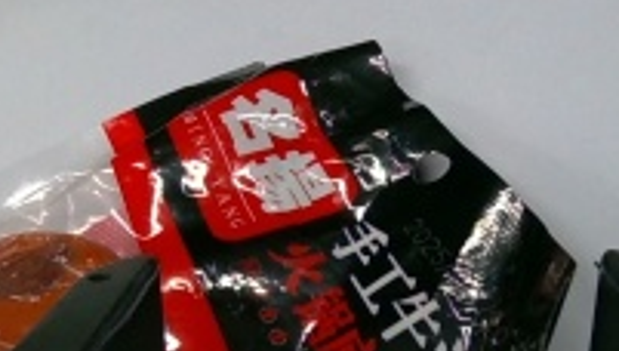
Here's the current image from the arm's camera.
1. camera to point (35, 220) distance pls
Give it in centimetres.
16.0
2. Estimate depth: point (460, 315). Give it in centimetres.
10.6
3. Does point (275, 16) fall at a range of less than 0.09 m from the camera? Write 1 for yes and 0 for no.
0
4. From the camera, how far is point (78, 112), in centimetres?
19.2
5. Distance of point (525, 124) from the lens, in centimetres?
15.1
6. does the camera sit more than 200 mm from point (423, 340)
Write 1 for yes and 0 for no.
0
